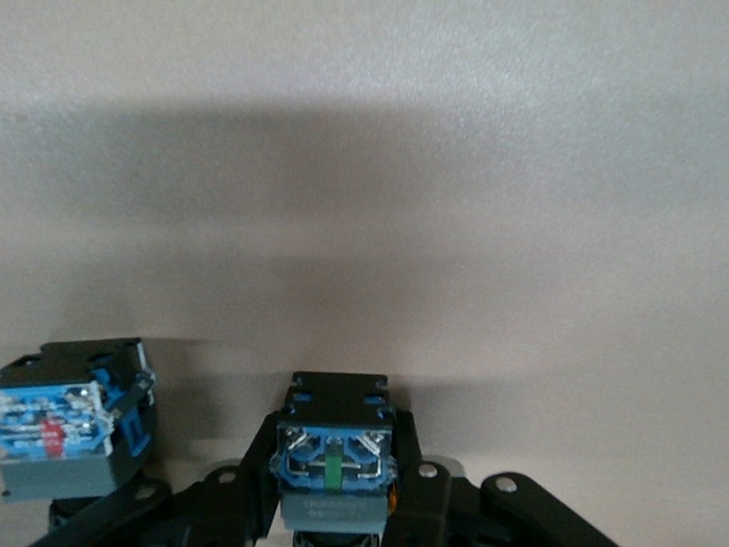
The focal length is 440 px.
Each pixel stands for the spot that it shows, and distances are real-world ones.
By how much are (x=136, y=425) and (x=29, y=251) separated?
0.211 feet

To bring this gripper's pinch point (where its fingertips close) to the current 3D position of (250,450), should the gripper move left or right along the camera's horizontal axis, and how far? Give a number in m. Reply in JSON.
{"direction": "left", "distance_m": 0.024}

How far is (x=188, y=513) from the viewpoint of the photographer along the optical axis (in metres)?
0.107

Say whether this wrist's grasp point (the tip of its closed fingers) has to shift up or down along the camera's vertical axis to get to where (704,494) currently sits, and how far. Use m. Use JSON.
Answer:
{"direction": "down", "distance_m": 0.023}

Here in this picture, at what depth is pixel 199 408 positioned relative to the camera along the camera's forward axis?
154 millimetres

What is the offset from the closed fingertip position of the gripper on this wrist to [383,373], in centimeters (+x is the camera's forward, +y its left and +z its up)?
(-1.4, -1.6, 2.7)

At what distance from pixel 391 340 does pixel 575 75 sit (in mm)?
94

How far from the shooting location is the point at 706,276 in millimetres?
139

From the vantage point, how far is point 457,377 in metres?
0.150

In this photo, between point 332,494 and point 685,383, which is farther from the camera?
point 685,383

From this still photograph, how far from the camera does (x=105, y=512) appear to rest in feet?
0.329

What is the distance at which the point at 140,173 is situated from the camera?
0.421 ft

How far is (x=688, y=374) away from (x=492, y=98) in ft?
0.380

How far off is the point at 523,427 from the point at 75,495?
14.6 centimetres

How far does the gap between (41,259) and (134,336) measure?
3.7 centimetres

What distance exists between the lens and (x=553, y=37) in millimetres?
117

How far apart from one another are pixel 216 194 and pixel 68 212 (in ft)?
0.151

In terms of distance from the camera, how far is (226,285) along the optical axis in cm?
14.0

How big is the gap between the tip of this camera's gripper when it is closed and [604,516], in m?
0.109

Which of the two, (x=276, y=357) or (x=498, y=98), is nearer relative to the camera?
(x=498, y=98)

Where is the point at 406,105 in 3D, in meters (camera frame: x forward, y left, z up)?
(0.122, -0.011, 0.047)

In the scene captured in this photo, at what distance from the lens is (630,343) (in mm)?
146

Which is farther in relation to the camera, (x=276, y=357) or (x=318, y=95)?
(x=276, y=357)

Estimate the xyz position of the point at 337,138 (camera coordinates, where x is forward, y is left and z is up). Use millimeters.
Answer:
(125, 8, 39)

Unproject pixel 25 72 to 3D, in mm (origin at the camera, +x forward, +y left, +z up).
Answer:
(119, 93, 55)
